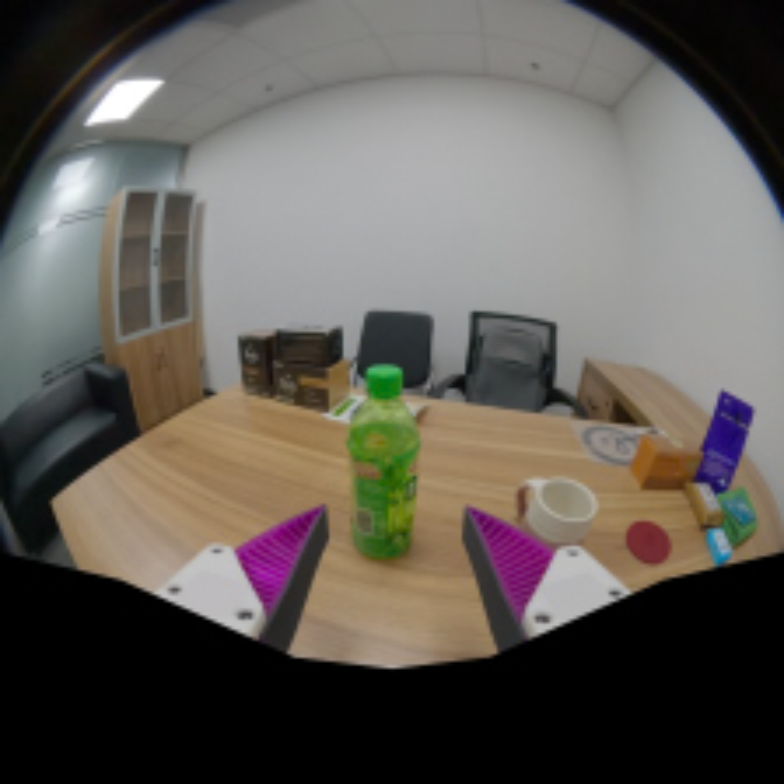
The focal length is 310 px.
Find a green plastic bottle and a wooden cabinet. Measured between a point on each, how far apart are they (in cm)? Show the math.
Green plastic bottle: at (383, 467), depth ≈ 25.8 cm
Wooden cabinet: at (155, 306), depth ≈ 190.1 cm
Offset in the image plane ≈ 214.1 cm
Depth offset = 190.1 - 25.8 = 164.3 cm
Total distance = sqrt(offset in the image plane^2 + depth offset^2) = sqrt(214.1^2 + 164.3^2) = 269.9 cm
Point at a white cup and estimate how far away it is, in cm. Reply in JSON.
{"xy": [561, 505], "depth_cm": 31.3}
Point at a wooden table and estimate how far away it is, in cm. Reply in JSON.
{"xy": [211, 481], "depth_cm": 40.6}
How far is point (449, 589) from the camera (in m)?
0.27
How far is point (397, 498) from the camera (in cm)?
27.4
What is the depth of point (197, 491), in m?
0.38
